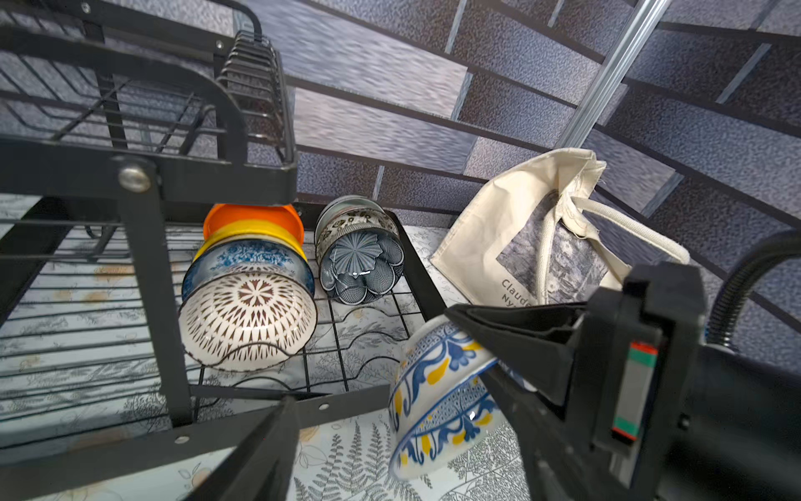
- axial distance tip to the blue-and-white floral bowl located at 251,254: 159 mm.
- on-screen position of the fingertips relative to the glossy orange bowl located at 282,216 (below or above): Below.
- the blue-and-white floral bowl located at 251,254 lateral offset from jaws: 136 mm left.
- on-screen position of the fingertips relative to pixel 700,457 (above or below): Above.
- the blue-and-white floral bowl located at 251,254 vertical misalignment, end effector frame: 29 mm down.
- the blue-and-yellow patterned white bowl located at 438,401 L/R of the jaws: Right.
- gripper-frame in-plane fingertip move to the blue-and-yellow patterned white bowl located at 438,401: 15 mm right / 26 mm down.
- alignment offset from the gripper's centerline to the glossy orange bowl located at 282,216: 145 mm left / 31 mm down.
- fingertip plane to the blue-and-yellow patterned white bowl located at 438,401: 22 mm.
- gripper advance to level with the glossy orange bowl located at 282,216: 252 mm.
